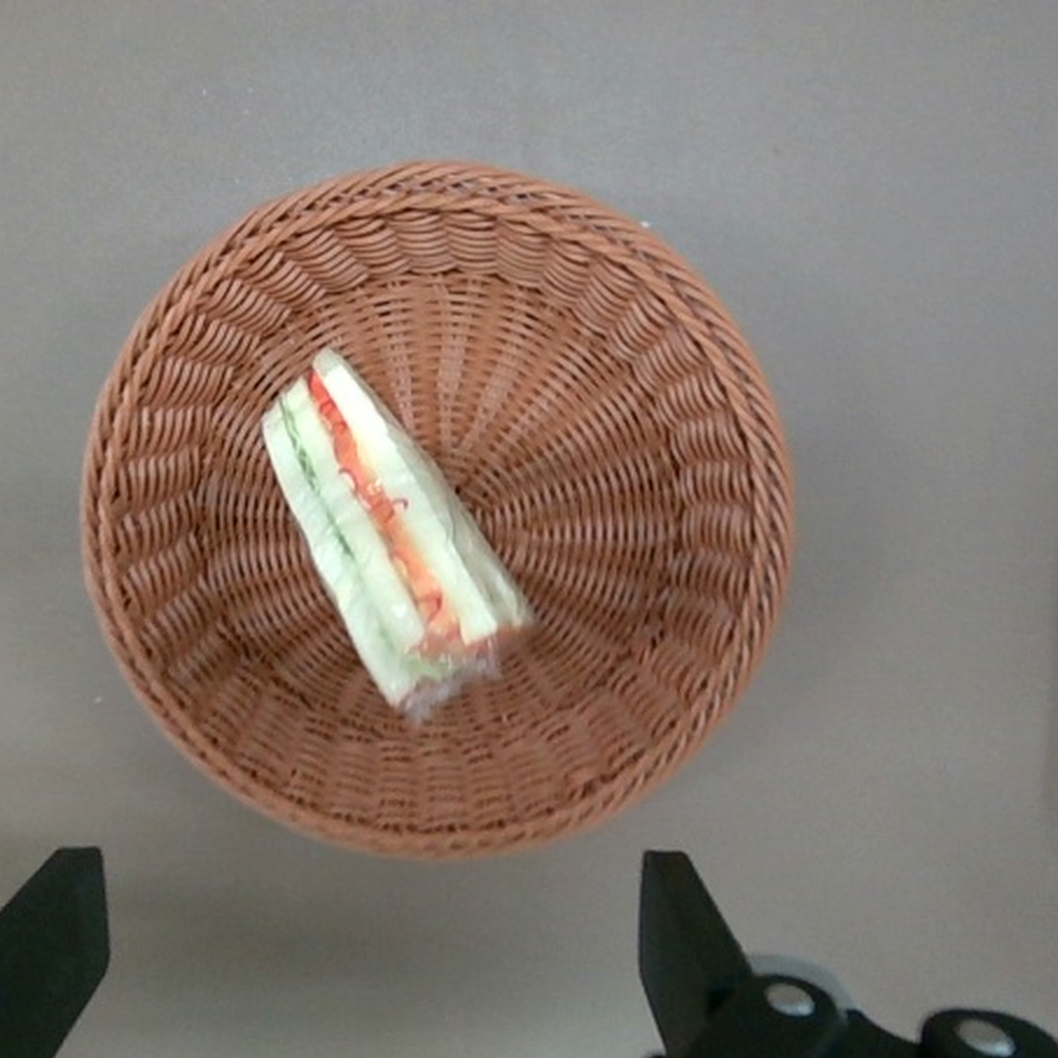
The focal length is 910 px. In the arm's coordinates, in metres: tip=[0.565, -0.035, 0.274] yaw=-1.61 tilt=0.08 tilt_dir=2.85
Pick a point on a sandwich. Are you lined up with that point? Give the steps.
Sandwich: pixel (388, 538)
Going straight down, the gripper lands at: (418, 620)
Gap right in the picture ~ -0.012 m
Gap up in the picture ~ 0.024 m
Picture right, in the arm's axes = (cos(yaw), sin(yaw)) = (cos(-1.61), sin(-1.61)) = (-0.039, -0.999)
Picture up, in the arm's axes = (-sin(yaw), cos(yaw)) = (0.999, -0.039)
Move = gap right * picture right + gap up * picture up = -0.012 * (-0.039, -0.999) + 0.024 * (0.999, -0.039) = (0.024, 0.011) m
New position = tip + move = (0.565, -0.035) + (0.024, 0.011) = (0.589, -0.024) m
Length of the move = sqrt(0.024**2 + 0.011**2) = 0.026 m
Lined up (within 0.02 m)? 0.026 >= 0.02, so no
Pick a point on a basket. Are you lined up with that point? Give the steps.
Basket: pixel (629, 351)
Going straight down, the gripper lands at: (418, 620)
Gap right in the picture ~ 0.087 m
Gap up in the picture ~ 0.088 m
Picture right, in the arm's axes = (cos(yaw), sin(yaw)) = (cos(-1.61), sin(-1.61)) = (-0.039, -0.999)
Picture up, in the arm's axes = (-sin(yaw), cos(yaw)) = (0.999, -0.039)
Move = gap right * picture right + gap up * picture up = 0.087 * (-0.039, -0.999) + 0.088 * (0.999, -0.039) = (0.085, -0.090) m
New position = tip + move = (0.565, -0.035) + (0.085, -0.090) = (0.650, -0.125) m
Length of the move = sqrt(0.085**2 + (-0.090)**2) = 0.124 m
Lined up (within 0.02 m)? 0.124 >= 0.02, so no
